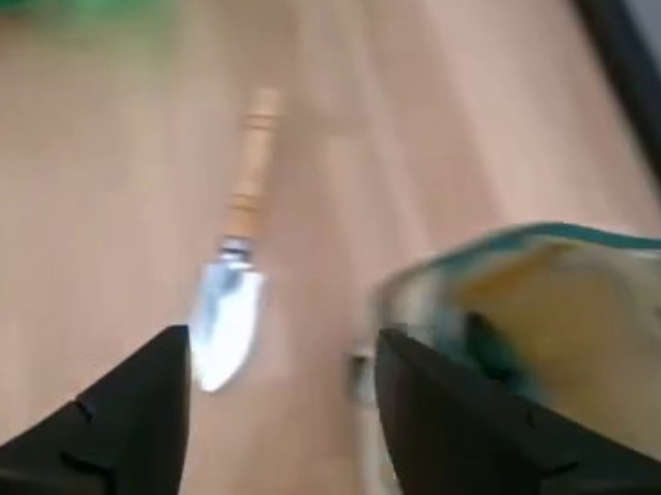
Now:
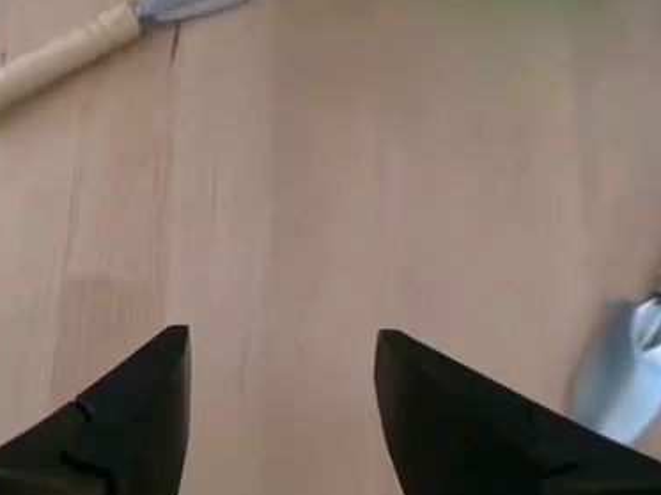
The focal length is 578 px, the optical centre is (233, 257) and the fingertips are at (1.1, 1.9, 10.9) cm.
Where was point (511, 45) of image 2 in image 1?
[108, 82]
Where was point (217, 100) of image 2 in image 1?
out of view
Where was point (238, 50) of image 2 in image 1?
out of view
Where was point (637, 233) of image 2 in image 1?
[206, 209]
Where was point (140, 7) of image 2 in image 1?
out of view
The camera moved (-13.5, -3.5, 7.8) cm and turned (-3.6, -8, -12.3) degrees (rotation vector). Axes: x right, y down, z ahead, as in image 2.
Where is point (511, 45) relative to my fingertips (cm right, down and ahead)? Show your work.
Same point in image 1: (108, 82)
Lens distortion: small
With the camera's turn undone = (108, 82) rotated by (3.6, 8, 12.3) degrees = (232, 31)
Parallax in x = 232 - 511 = -279 px
Pixels from centre = 232 - 233 = -1 px
Depth = (focal length * move right - pixels from centre * move ahead) / parallax = (578 * (-13.5) - (-1) * 7.8) / (-279) = (-7803 - (-7.8)) / (-279) = -7795.2 / (-279) = 27.9 cm
Right of the camera = (x - centre x) * depth / focal length = (511 - 233) * 27.9 / 578 = 13.4 cm
Down from the camera = (y - centre y) * depth / focal length = (45 - 257) * 27.9 / 578 = -10.2 cm
Offset = (right, down, depth) - fingertips = (13.4, -10.2, 27.9) - (1.1, 1.9, 10.9) = (12.3, -12.1, 17.0) cm
Is that point where the fingertips would close? no
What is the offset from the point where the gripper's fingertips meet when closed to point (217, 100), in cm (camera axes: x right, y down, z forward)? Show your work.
Same point in image 1: out of view, so can't triangulate
Estimated depth ~ 27.8 cm
Right of the camera = (x - centre x) * depth / focal length = (217 - 233) * 27.8 / 578 = -0.8 cm
Down from the camera = (y - centre y) * depth / focal length = (100 - 257) * 27.8 / 578 = -7.6 cm
Offset = (right, down, depth) - fingertips = (-0.8, -7.6, 27.8) - (1.1, 1.9, 10.9) = (-1.9, -9.5, 16.9) cm
Is that point where the fingertips would close? no
